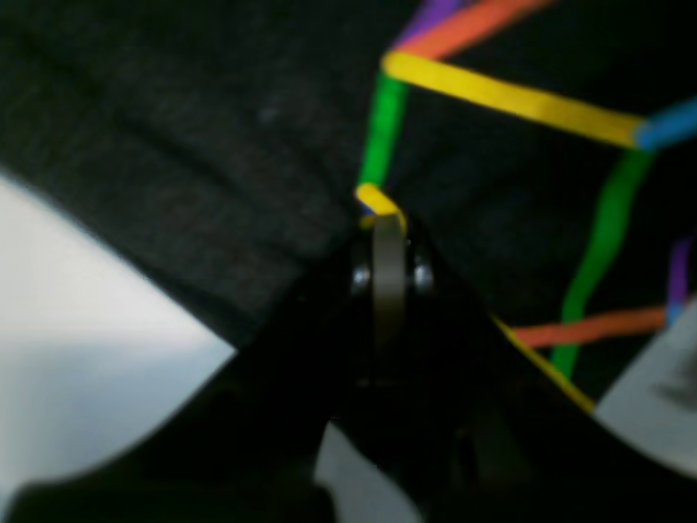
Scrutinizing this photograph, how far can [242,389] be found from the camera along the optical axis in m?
0.066

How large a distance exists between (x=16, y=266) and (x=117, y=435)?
61mm

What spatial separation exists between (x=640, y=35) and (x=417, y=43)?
0.219ft

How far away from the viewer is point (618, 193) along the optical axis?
124mm

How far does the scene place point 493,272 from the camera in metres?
0.134

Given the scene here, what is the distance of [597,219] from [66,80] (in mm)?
165

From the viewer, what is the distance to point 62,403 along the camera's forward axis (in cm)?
13.2

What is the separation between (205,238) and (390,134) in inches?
2.57

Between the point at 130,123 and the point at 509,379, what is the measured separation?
4.77 inches

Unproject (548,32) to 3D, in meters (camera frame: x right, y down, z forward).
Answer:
(0.058, -0.066, 0.109)

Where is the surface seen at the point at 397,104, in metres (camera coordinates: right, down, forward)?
(0.015, -0.047, 0.119)

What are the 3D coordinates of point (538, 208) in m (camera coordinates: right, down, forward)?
(0.063, -0.018, 0.126)

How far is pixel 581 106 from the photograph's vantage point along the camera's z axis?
11.7 cm

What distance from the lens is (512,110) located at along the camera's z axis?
0.118 meters

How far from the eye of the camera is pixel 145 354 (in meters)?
0.131

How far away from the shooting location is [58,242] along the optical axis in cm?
12.5

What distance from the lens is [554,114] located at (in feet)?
0.387

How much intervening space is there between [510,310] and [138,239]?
126 mm
